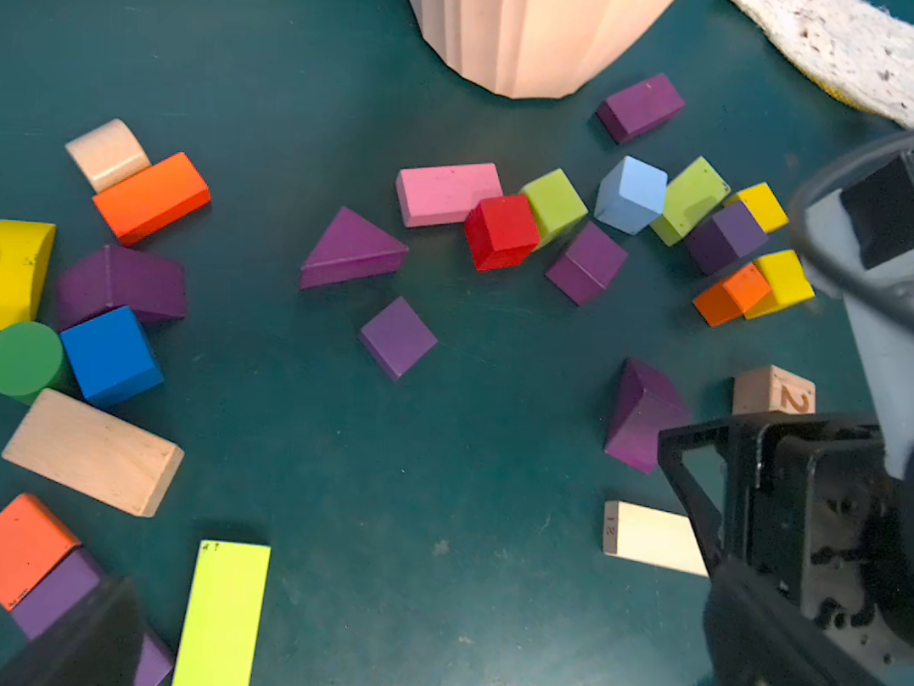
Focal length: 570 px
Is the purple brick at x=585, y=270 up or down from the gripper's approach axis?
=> down
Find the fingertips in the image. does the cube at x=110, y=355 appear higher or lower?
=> higher
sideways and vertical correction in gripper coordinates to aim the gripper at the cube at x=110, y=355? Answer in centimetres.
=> left 13.2 and down 5.6
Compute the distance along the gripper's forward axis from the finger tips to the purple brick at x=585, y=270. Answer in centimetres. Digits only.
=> 21.8
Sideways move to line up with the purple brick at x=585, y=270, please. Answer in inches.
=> right 3.7
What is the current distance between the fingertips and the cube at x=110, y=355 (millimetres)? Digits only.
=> 199
